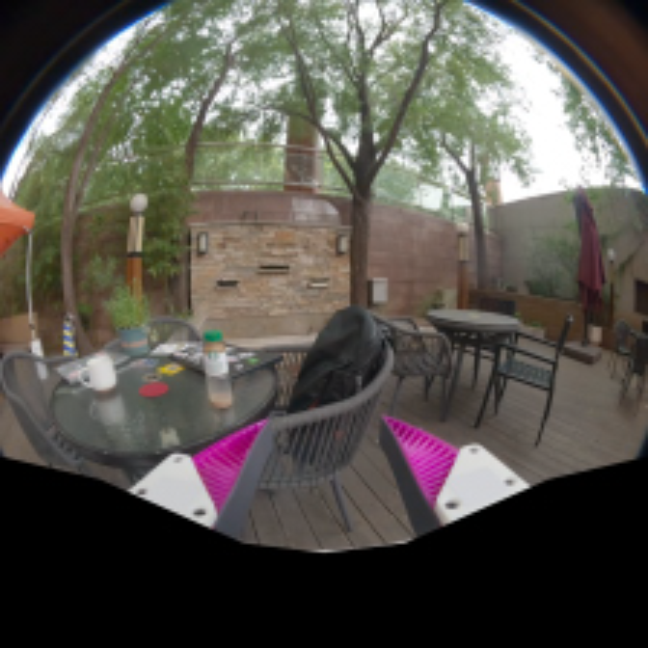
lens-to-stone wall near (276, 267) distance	3.74 m
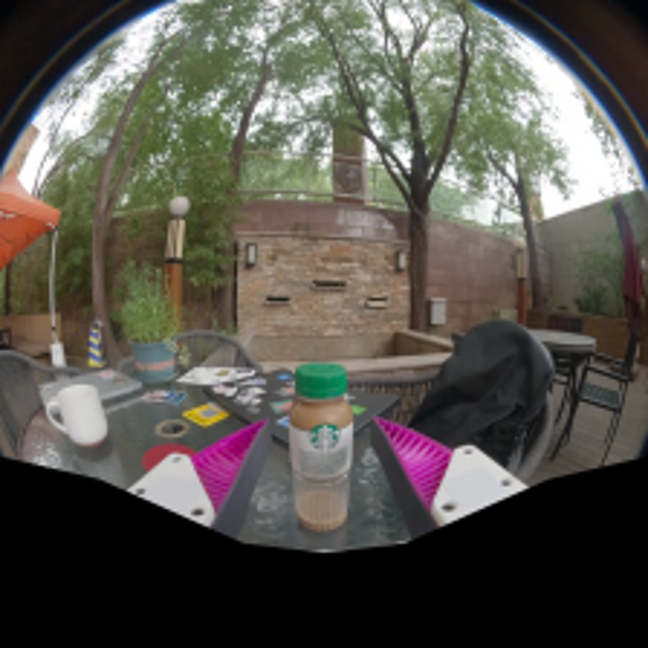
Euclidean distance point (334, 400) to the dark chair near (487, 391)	0.39 m
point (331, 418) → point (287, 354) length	3.33 m
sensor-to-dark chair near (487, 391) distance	0.41 m
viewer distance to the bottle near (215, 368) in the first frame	0.49 m
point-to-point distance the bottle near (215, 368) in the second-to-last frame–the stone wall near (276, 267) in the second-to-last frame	3.41 m
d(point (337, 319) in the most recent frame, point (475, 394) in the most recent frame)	3.17 m
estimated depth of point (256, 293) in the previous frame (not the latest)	3.68 m
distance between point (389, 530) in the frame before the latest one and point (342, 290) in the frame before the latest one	3.78 m
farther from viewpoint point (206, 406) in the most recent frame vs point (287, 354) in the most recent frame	point (287, 354) in the most recent frame
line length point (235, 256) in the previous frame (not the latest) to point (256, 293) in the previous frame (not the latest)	0.64 m
